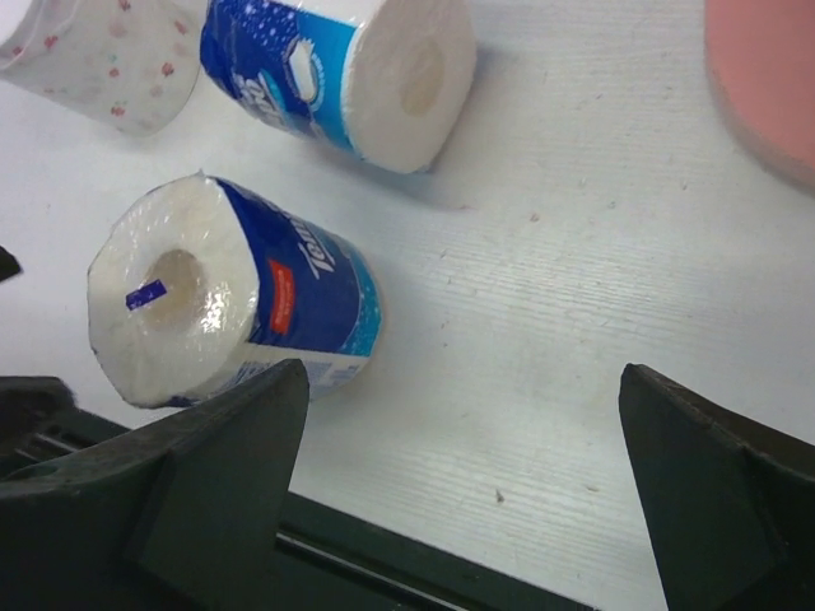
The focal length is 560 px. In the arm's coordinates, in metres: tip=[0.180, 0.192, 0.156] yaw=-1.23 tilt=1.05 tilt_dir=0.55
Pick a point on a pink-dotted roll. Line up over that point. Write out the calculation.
Pink-dotted roll: at (103, 54)
Spot straight below the gripper: (565, 376)
Gap right in the image ~ -0.289 m
Gap up in the image ~ 0.211 m
Image right, in the arm's axes = (cos(yaw), sin(yaw)) = (cos(-1.23), sin(-1.23)) = (0.334, -0.942)
Image up, in the arm's axes = (-sin(yaw), cos(yaw)) = (0.942, 0.334)
Move = gap right * image right + gap up * image up = -0.289 * (0.334, -0.942) + 0.211 * (0.942, 0.334) = (0.102, 0.343) m
Goal = tip + move = (0.180, 0.192) + (0.102, 0.343) = (0.282, 0.535) m
Length of the move = sqrt(0.102**2 + 0.343**2) = 0.358 m
Lined up already (within 0.02 m)? 0.358 >= 0.02, so no
